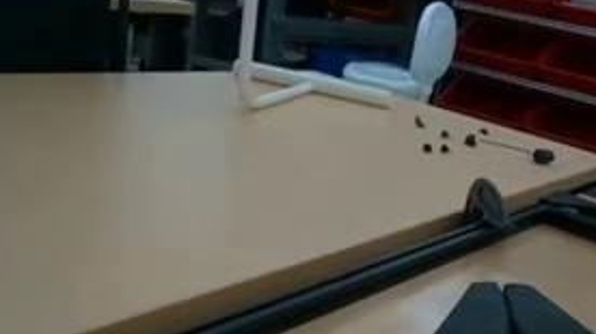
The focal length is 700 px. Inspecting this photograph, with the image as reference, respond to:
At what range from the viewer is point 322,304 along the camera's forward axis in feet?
1.729

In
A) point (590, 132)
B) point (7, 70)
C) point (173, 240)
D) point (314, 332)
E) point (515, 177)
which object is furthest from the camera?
point (590, 132)

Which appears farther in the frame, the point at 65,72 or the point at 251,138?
the point at 65,72

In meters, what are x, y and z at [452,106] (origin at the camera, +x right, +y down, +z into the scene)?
(0.757, -0.297, 3.373)

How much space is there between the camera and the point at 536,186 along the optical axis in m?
0.865

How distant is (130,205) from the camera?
673 millimetres

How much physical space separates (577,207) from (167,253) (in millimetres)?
460

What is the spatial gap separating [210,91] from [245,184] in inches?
17.09

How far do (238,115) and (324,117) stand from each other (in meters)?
0.136

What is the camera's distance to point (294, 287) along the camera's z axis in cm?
58.4

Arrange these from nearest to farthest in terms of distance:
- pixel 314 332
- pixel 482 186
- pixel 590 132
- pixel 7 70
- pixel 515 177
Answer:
pixel 314 332
pixel 482 186
pixel 515 177
pixel 7 70
pixel 590 132

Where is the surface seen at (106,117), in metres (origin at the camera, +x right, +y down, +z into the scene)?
(-0.233, -0.061, 0.944)

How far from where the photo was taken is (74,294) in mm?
508

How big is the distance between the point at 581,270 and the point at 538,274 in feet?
0.180

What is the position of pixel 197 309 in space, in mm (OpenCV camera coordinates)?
(-69, 102, 517)

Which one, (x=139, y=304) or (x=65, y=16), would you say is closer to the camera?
(x=139, y=304)

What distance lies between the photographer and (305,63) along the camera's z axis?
9.232 ft

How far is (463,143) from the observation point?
1.058m

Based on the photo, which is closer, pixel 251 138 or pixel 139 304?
pixel 139 304

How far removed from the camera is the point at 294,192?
0.753 m

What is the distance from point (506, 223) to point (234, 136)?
15.18 inches

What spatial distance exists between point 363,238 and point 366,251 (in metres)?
0.015

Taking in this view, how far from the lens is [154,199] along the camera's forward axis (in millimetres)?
691
